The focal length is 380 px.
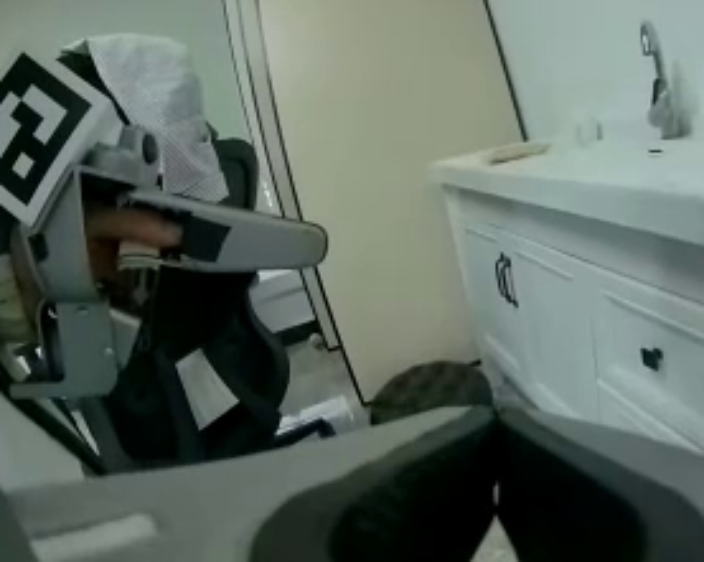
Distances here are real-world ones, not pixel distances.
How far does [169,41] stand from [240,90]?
123.7 cm

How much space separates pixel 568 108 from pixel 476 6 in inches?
24.48

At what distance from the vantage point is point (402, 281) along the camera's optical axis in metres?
1.38

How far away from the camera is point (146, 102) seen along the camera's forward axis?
541 millimetres

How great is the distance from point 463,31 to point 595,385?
4.288ft

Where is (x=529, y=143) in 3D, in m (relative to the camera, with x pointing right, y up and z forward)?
(0.486, 0.389, 0.959)

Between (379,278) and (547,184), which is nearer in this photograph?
(547,184)

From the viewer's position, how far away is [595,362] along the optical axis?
1.803 feet

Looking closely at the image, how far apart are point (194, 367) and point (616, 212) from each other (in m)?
0.78

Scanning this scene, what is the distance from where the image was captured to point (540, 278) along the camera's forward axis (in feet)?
2.14

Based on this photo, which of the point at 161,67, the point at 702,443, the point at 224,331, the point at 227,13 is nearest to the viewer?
the point at 702,443

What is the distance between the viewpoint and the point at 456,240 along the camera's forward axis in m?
1.08

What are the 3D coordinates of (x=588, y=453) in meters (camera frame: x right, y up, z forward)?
(0.049, -0.041, 0.073)

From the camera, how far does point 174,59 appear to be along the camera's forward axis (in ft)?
1.92

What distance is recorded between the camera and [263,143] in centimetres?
169.3

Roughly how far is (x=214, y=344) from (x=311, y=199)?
2.125ft

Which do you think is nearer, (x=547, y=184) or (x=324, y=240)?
(x=324, y=240)

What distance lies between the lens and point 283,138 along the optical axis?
1.31 meters

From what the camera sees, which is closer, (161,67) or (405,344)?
(161,67)

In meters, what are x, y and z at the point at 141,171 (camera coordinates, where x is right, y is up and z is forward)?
(-0.120, 0.056, 0.215)

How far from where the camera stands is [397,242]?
4.457ft

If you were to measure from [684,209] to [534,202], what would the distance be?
0.889 feet

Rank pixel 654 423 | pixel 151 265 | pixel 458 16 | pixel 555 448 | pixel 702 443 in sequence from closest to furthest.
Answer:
1. pixel 555 448
2. pixel 151 265
3. pixel 702 443
4. pixel 654 423
5. pixel 458 16
